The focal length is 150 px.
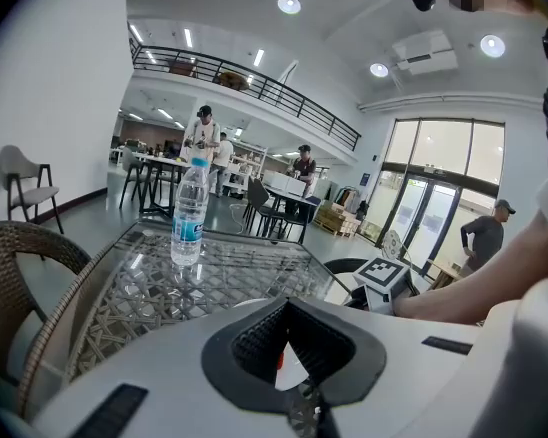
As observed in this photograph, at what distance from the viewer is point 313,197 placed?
2.086 metres

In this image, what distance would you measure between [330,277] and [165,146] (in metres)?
7.738

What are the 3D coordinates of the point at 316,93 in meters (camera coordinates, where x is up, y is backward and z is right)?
(3.751, -3.648, 1.196)

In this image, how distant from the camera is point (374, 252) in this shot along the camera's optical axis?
9.973ft

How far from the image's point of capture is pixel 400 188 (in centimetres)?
319.5

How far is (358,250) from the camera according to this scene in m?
2.871

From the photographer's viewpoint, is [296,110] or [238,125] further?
[238,125]

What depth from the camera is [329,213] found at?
377.9 cm

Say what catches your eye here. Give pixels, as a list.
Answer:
- plate (248,303)

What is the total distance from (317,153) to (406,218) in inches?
132.59

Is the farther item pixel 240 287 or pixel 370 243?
pixel 370 243

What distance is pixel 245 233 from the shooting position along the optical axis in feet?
6.764

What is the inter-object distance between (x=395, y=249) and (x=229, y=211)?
2.653 metres

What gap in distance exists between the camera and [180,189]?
23.8 centimetres

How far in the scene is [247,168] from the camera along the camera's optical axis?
154.69 inches

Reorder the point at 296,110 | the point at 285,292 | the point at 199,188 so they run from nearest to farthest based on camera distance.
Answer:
the point at 199,188 → the point at 285,292 → the point at 296,110

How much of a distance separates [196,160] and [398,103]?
5.405 m

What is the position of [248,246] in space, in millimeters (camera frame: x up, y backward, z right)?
(-86, -464, -80)
